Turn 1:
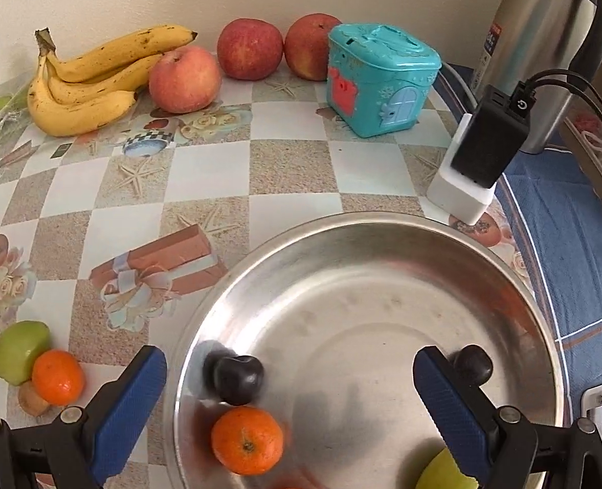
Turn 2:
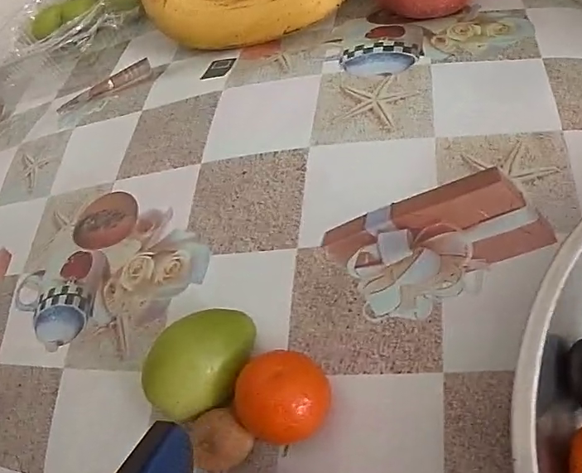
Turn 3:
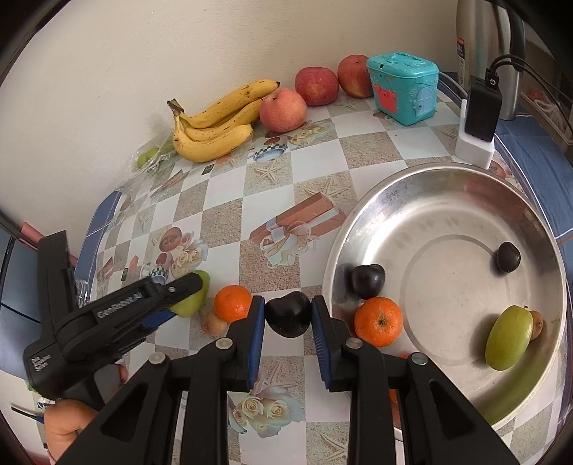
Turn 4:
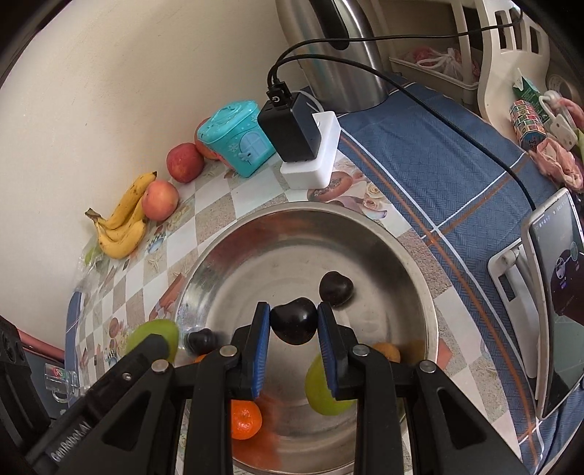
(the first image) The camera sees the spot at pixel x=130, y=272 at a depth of 19.4 centimetres.
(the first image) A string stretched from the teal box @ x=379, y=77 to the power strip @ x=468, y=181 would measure 10.4 centimetres.
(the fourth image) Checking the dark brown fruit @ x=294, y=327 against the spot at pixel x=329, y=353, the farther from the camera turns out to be the dark brown fruit @ x=294, y=327.
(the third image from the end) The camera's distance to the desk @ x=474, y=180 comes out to 22.9 centimetres.
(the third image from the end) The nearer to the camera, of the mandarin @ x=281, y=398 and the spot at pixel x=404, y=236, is the mandarin @ x=281, y=398.
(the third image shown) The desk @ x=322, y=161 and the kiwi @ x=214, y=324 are 21.6 centimetres apart.
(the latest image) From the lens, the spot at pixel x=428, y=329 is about 11.1 centimetres away.
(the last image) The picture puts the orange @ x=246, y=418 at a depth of 13.5 centimetres.
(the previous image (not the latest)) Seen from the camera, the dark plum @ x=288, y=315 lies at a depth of 11.0 centimetres.
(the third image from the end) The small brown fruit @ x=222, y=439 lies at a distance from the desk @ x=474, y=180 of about 16.1 centimetres.
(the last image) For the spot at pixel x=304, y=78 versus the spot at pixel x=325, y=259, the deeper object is the spot at pixel x=304, y=78.
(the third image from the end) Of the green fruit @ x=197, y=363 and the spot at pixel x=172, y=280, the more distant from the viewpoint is the spot at pixel x=172, y=280.
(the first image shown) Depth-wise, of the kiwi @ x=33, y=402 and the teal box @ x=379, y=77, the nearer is the kiwi.
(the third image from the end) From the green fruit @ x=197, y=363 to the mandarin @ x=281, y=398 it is 3.7 centimetres.
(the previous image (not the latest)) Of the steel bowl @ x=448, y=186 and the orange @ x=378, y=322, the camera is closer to the orange.
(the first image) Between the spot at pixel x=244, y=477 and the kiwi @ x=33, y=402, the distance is 14.4 centimetres.
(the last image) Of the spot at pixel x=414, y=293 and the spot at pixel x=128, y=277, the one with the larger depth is the spot at pixel x=128, y=277.
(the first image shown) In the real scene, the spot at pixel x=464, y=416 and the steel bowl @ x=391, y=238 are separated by 13.1 centimetres, point to point.
